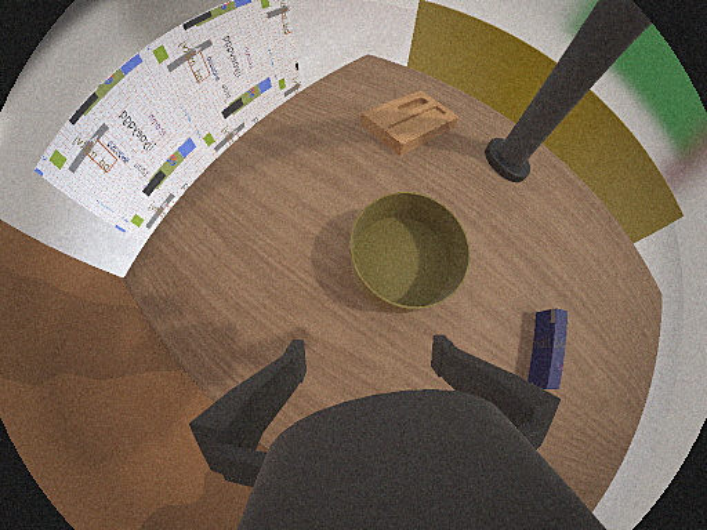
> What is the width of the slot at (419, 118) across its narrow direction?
2.4 centimeters
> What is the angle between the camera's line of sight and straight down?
17°
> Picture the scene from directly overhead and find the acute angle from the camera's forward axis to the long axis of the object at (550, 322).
10°
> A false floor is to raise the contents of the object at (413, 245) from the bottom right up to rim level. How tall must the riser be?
5.3 centimeters
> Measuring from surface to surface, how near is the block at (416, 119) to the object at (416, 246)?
10.5 centimeters
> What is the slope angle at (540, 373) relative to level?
90°
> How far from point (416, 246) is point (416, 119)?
22.3 centimeters
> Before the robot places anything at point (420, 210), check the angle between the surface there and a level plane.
89°
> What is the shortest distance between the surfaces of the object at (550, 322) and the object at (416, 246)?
14.9 centimeters
